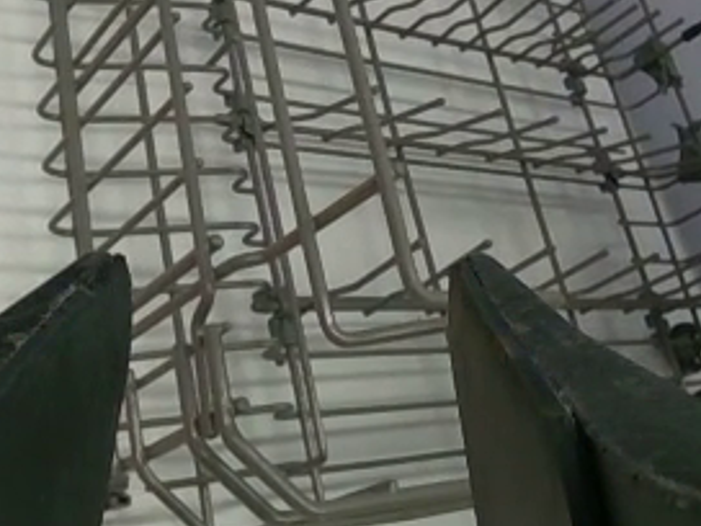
Operator: Give the depth of point (192,70) relative to the camera.
Robot: 529 millimeters from the camera.
Operator: What's the z-distance of point (555,478) from the camera?
Robot: Point (555,478) sits about 88 millimeters away.
Operator: What is the depth value of point (289,42)?
Robot: It's about 590 millimeters away.
Operator: What's the depth of point (454,99) in this frame?
Robot: Somewhere near 663 millimeters.
Operator: Which one is deeper in the image, point (413,233) or point (627,70)?
Robot: Point (627,70), it's more distant.
Operator: Can you measure point (545,202) to point (555,478)?
Robot: That's roughly 607 millimeters.
Operator: Quick one: depth of point (545,202)?
Robot: 681 millimeters.
